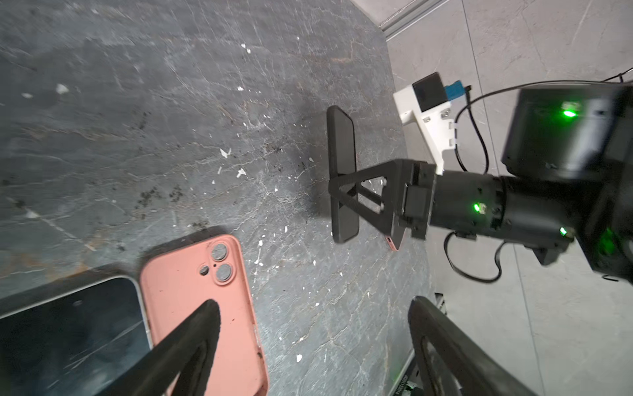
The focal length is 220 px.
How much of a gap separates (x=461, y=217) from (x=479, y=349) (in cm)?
15.1

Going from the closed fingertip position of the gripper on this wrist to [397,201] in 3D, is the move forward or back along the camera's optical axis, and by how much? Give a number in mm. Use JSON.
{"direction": "forward", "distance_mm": 97}

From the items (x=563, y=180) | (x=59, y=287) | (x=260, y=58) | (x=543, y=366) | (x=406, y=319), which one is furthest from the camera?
(x=543, y=366)

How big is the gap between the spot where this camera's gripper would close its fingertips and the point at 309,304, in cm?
19.4

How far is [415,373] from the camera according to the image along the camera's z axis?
16.32 inches

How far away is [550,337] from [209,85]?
0.802 metres

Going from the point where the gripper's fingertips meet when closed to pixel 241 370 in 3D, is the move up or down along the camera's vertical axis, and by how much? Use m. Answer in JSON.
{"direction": "down", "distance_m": 0.103}

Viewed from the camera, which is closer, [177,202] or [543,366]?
[177,202]

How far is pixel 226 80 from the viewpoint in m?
0.238

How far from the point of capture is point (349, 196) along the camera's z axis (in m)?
0.227

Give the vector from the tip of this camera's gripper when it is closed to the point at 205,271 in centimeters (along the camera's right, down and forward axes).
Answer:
(-9.6, 1.6, 9.8)

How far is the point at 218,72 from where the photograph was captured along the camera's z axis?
0.233 m

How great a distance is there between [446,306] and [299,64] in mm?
697

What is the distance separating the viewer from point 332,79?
0.388 meters

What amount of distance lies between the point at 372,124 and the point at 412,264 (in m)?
0.310

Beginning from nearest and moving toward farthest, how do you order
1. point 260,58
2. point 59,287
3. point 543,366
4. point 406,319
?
point 59,287
point 260,58
point 406,319
point 543,366

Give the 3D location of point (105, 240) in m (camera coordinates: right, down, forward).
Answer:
(-0.144, 0.033, 0.151)

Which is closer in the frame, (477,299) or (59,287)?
(59,287)

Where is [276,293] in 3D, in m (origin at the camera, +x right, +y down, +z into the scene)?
(-0.043, 0.105, 0.239)

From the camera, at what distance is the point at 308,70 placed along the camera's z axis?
1.128ft

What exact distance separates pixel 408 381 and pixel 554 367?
1.278ft

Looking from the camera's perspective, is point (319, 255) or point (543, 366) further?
point (543, 366)

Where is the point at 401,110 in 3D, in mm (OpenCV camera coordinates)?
(85, -74, 221)

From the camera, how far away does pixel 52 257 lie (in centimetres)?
13.4

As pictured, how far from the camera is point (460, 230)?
0.657ft

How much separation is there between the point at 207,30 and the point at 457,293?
76.0 cm

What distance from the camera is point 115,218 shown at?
6.16 inches
